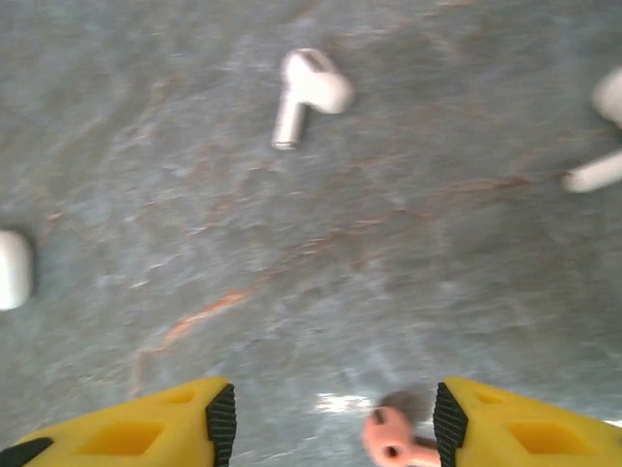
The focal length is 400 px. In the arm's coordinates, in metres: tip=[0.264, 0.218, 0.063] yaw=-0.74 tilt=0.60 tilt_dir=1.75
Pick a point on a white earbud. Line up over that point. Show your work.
White earbud: at (314, 82)
Where the gripper would land: (402, 336)
Error right in the image ≈ -0.027 m
Error up in the image ≈ 0.083 m
Image right, in the arm's axes = (cos(yaw), sin(yaw)) = (cos(-0.74), sin(-0.74)) = (0.738, -0.674)
Image up, in the arm's axes = (-sin(yaw), cos(yaw)) = (0.674, 0.738)
Move = error right × image right + error up × image up = -0.027 × (0.738, -0.674) + 0.083 × (0.674, 0.738) = (0.036, 0.079) m
New position = tip + move = (0.264, 0.218) + (0.036, 0.079) = (0.300, 0.297) m
Length of the move = √(0.036² + 0.079²) = 0.087 m
Lined up before the move (within 0.02 m)? 0.087 ≥ 0.02, so no
